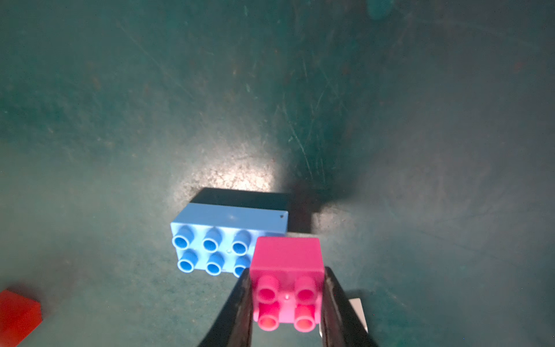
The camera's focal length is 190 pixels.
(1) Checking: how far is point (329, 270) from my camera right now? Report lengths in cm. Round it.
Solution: 9 cm
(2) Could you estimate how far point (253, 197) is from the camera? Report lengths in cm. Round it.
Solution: 12 cm
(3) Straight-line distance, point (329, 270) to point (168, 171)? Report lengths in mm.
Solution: 105 mm
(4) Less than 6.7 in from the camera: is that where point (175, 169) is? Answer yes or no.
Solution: Yes
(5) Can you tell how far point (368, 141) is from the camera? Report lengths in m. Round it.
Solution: 0.10 m
